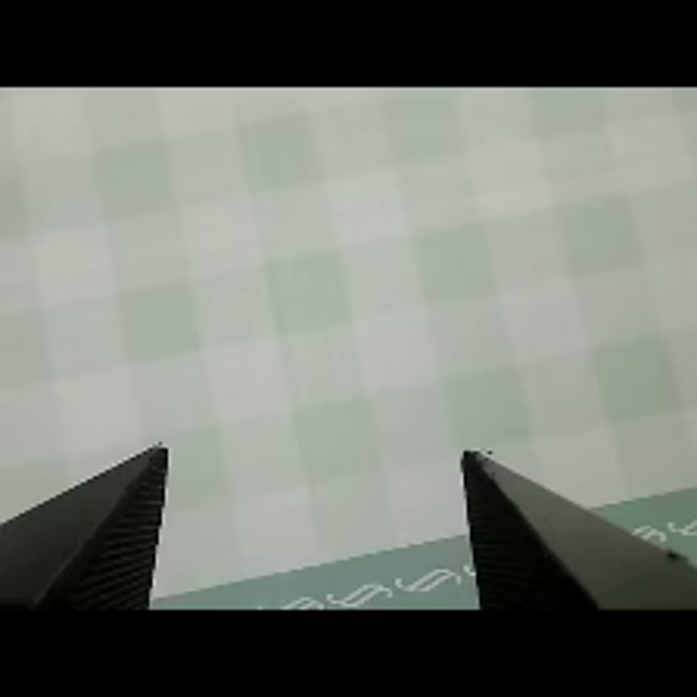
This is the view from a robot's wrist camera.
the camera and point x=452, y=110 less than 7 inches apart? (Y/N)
N
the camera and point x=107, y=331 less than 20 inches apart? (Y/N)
Y
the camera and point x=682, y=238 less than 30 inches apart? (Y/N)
Y
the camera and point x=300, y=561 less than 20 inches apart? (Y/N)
Y
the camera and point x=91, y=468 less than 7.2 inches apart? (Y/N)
N
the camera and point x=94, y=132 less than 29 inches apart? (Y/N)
Y
